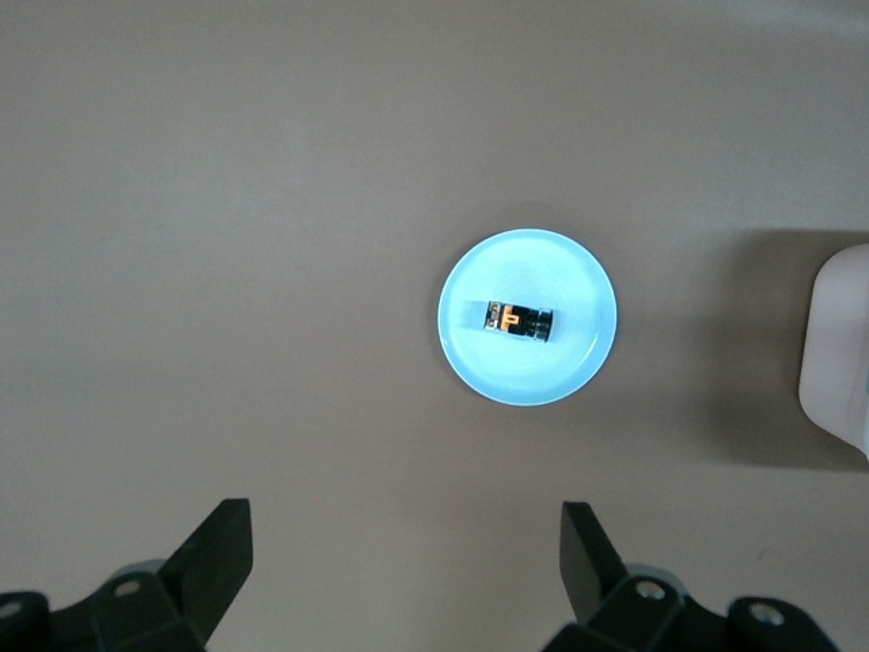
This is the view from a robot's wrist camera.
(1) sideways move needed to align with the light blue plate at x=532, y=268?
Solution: right: 10.9 centimeters
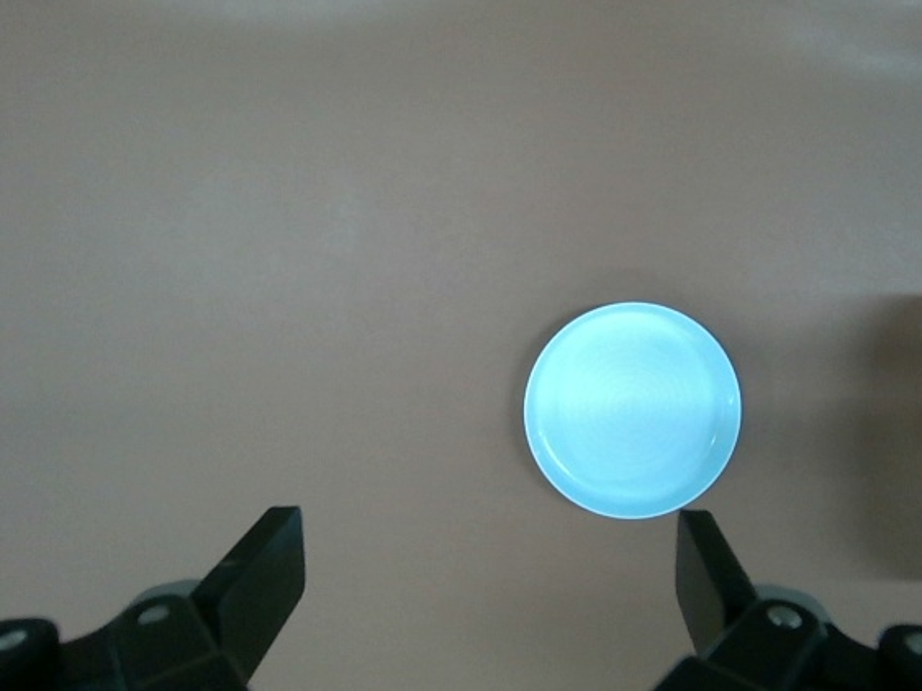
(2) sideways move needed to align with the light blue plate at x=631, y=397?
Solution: right: 9.9 centimeters
